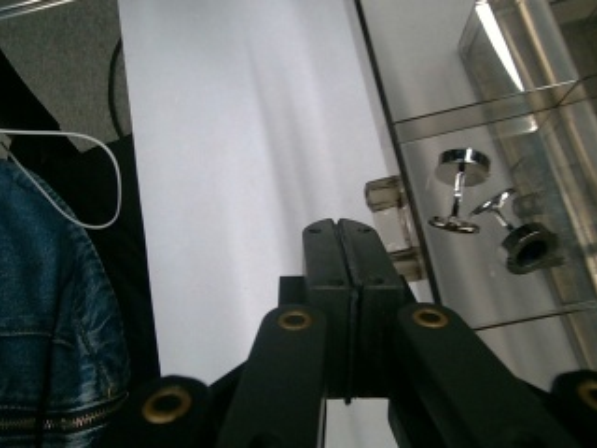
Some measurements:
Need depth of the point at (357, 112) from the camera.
I'd say 9.2 inches.
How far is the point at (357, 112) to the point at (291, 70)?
~1.9 inches
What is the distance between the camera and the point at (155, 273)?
8.8 inches or so.
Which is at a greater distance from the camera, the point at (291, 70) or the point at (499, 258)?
The point at (291, 70), I'd say.
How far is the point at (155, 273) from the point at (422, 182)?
approx 6.1 inches
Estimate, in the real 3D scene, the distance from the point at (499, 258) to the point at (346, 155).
Close to 3.8 inches.
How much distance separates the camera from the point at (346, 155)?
Depth: 9.0 inches.
